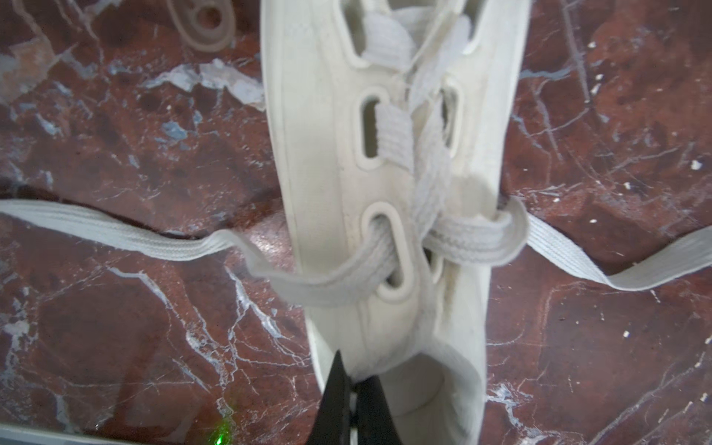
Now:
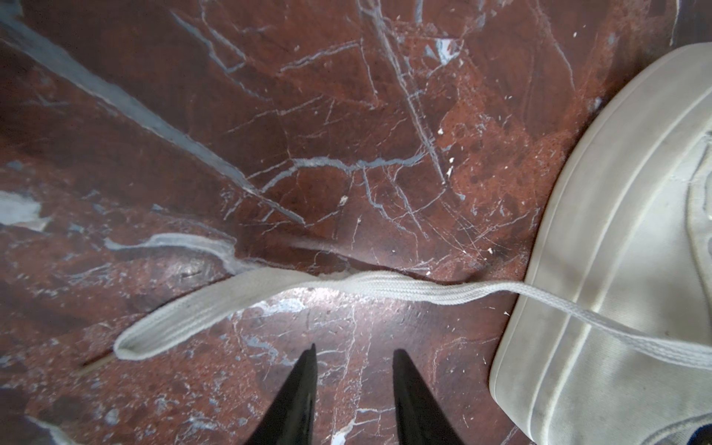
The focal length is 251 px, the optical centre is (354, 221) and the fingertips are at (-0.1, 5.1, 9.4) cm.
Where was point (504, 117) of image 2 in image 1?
[666, 32]
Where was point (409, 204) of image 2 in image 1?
[548, 121]
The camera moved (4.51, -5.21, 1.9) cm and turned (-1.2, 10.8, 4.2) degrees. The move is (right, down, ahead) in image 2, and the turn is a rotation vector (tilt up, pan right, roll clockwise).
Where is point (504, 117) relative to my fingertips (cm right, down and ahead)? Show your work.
In image 1: (666, 32)
Lens distortion: small
With the camera's turn undone = (666, 32) rotated by (1.2, -10.8, -4.2) degrees = (559, 41)
Disparity in y = 41 - 117 = -76 px
Pixels from centre = 41 - 221 = -180 px
Depth = (focal length * move down - pixels from centre * move ahead) / disparity = (251 * (-5.21) - (-180) * 1.9) / (-76) = (-1307.71 - (-342)) / (-76) = -965.71 / (-76) = 12.7 cm
Right of the camera ≈ 7.6 cm
Down from the camera ≈ -4.9 cm
Offset = (right, down, depth) - fingertips = (7.6, -4.9, 12.7) - (-0.1, 5.1, 9.4) = (7.7, -10.0, 3.3) cm
If I closed now, would that point be between the fingertips? no
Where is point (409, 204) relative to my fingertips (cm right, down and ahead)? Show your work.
In image 1: (548, 121)
Lens distortion: small
With the camera's turn undone = (548, 121) rotated by (1.2, -10.8, -4.2) degrees = (476, 115)
Disparity in y = 115 - 204 = -89 px
Pixels from centre = 115 - 221 = -106 px
Depth = (focal length * move down - pixels from centre * move ahead) / disparity = (251 * (-5.21) - (-106) * 1.9) / (-89) = (-1307.71 - (-201.4)) / (-89) = -1106.31 / (-89) = 12.4 cm
Right of the camera = (x - centre x) * depth / focal length = (409 - 354) * 12.4 / 251 = 2.7 cm
Down from the camera = (y - centre y) * depth / focal length = (204 - 221) * 12.4 / 251 = -0.8 cm
Offset = (right, down, depth) - fingertips = (2.7, -0.8, 12.4) - (-0.1, 5.1, 9.4) = (2.8, -5.9, 3.0) cm
If I closed now, would that point be between the fingertips? no
